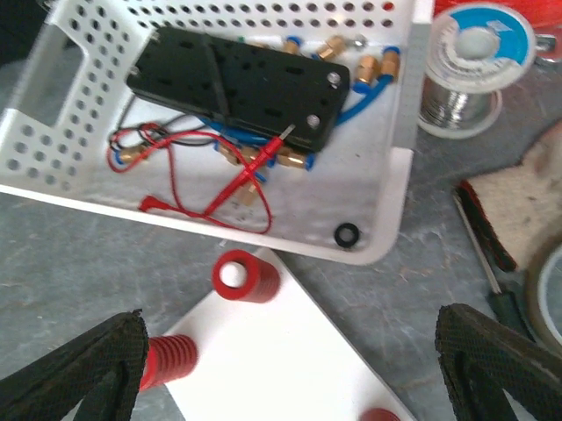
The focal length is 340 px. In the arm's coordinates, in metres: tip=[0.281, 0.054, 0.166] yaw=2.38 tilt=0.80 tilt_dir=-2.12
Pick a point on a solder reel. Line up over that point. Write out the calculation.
Solder reel: at (470, 57)
Where the gripper would land: (330, 322)
Error right in the image ≈ 0.097 m
Error up in the image ≈ 0.153 m
Image right, in the arm's axes = (cos(yaw), sin(yaw)) = (cos(2.38), sin(2.38)) = (-0.724, 0.690)
Image up, in the arm's axes = (-sin(yaw), cos(yaw)) = (-0.690, -0.724)
Move = error right × image right + error up × image up = 0.097 × (-0.724, 0.690) + 0.153 × (-0.690, -0.724) = (-0.176, -0.044) m
New position = tip + move = (0.281, 0.054) + (-0.176, -0.044) = (0.105, 0.010) m
Length of the move = √((-0.176)² + (-0.044)²) = 0.181 m
Lined up before the move (within 0.02 m)? 0.181 ≥ 0.02, so no
